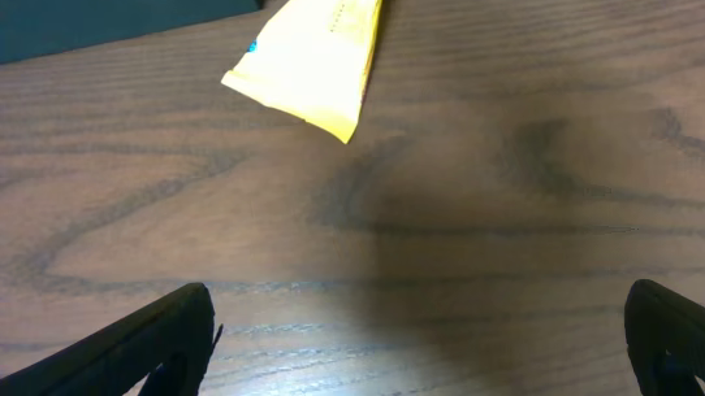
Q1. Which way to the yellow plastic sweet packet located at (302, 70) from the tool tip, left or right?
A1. left

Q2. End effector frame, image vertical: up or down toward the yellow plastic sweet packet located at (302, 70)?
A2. up

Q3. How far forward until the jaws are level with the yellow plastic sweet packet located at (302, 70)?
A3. 131 millimetres

